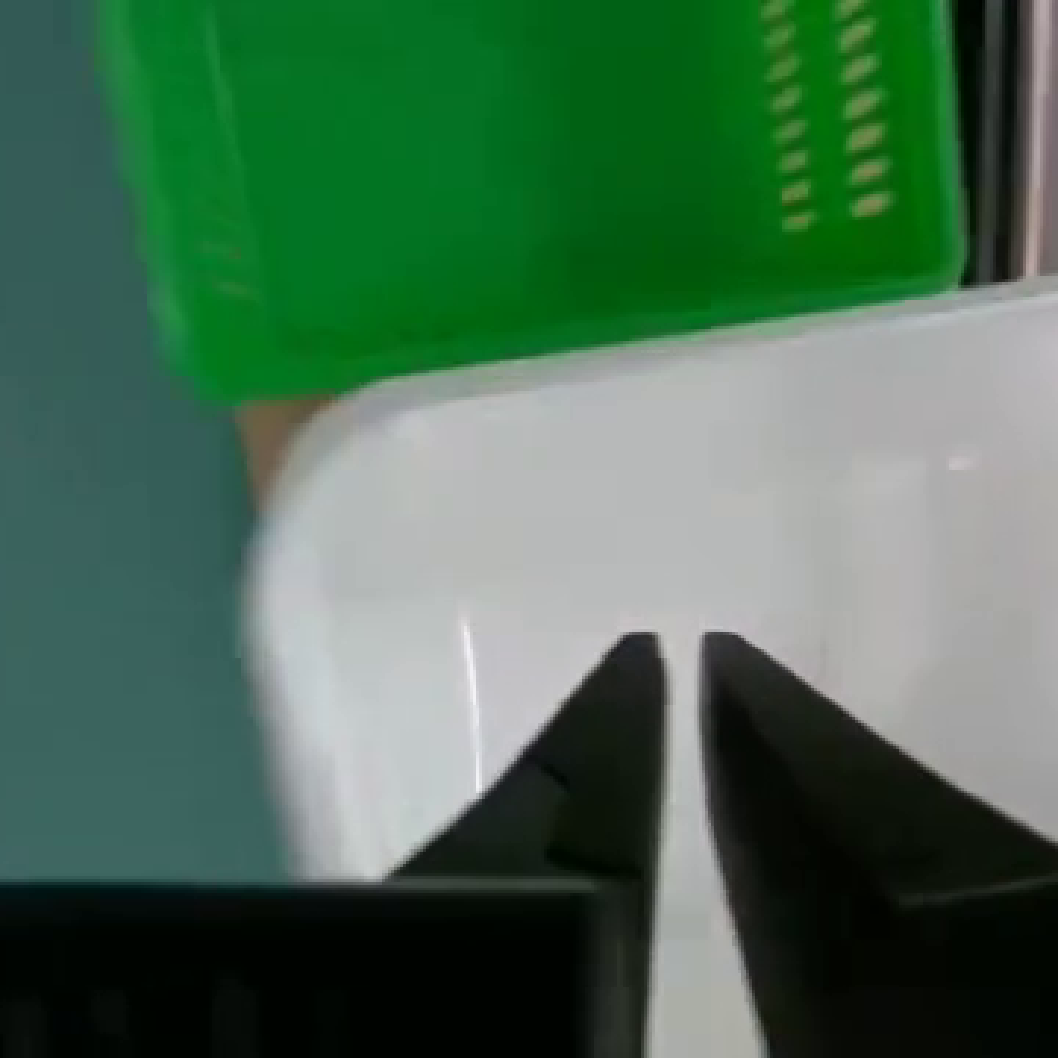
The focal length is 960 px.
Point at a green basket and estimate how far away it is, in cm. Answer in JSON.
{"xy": [462, 180], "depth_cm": 23.4}
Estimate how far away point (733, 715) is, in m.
0.09
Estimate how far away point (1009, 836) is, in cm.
6.5
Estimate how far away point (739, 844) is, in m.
0.09
